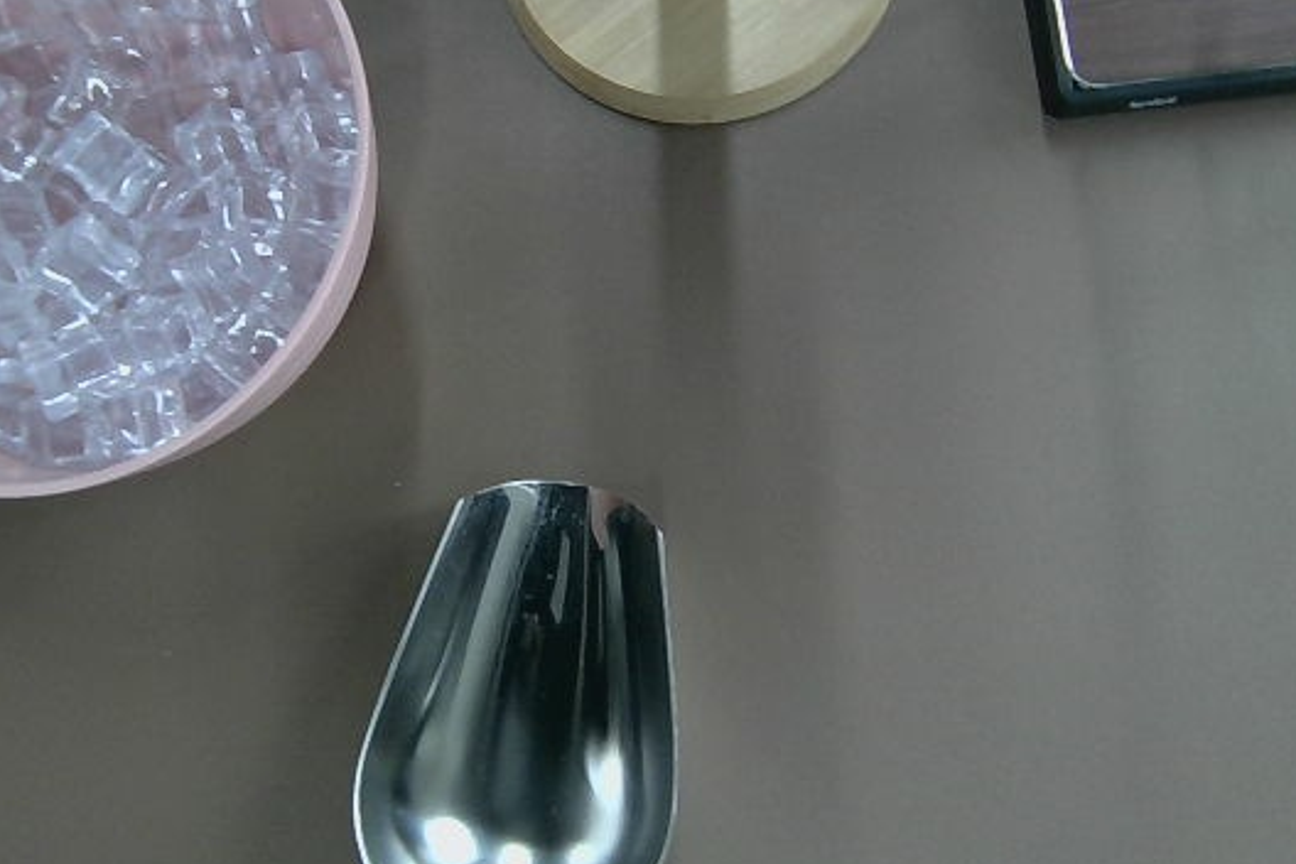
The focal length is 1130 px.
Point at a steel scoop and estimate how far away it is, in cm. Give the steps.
Location: (516, 774)
Edges: (374, 719), (673, 719)
Size in the image = 673 - 374 = 299 px
Real size ≈ 9.3 cm
Distance = focal length × real size / size in the image = 1130 × 9.3 / 299 = 35.1 cm
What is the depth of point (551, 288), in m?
0.405
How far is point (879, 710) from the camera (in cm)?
37.1
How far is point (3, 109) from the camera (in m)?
0.376
